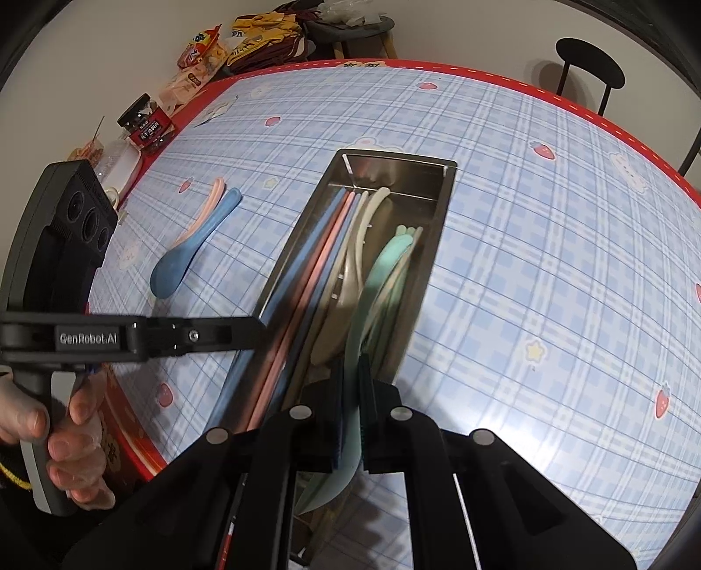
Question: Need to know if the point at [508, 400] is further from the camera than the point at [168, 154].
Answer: No.

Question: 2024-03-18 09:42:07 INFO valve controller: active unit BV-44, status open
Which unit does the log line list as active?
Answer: BV-44

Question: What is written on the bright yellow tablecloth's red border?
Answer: The tablecloth is blue and white checked, not yellow.

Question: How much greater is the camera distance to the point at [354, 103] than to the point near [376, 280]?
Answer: About 16.2 centimetres.

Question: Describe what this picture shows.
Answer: A black gripper holds a pale green utensil over a long metal tray of colourful chopsticks and spoons on a checked tablecloth, while a hand holds a second gripper at the left.

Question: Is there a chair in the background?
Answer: Yes, there is a dark chair near the wall.

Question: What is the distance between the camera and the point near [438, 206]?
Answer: About 15.8 centimetres.

